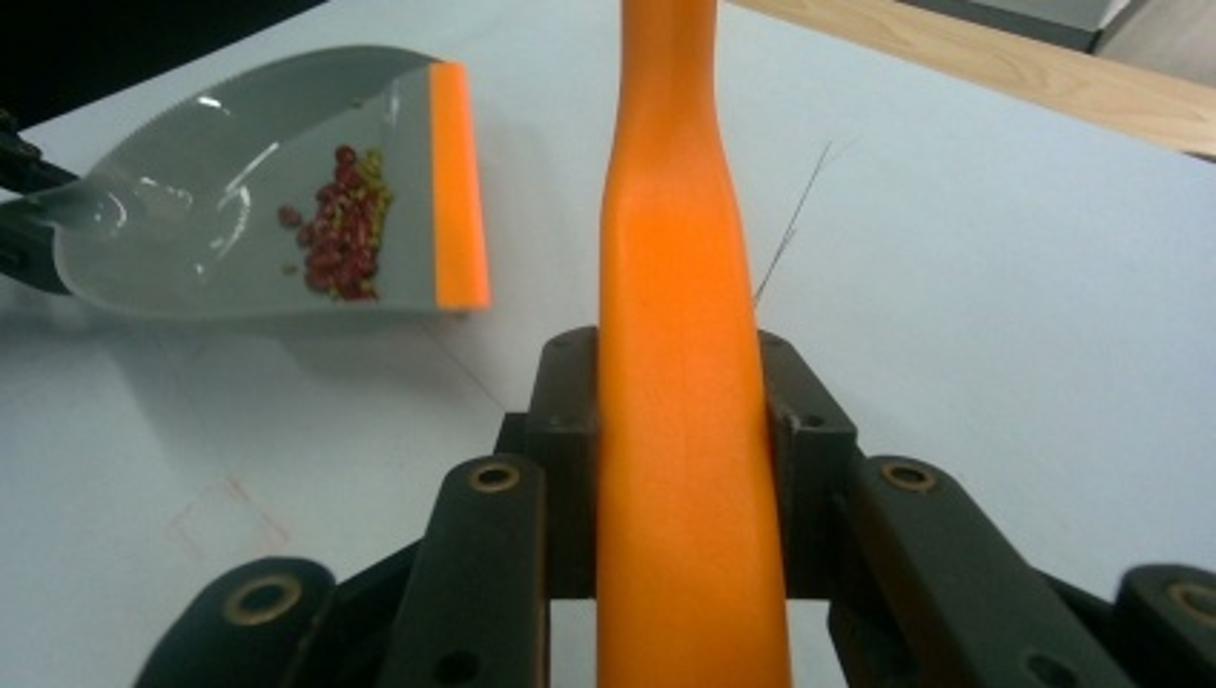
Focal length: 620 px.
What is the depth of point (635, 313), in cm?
9.1
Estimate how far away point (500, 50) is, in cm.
40.2
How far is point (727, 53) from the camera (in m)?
0.37
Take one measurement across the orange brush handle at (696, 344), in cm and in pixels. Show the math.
Real span ≈ 2.2 cm
Edges: (600, 344), (755, 344)
Span in pixels = 755 - 600 = 155 px
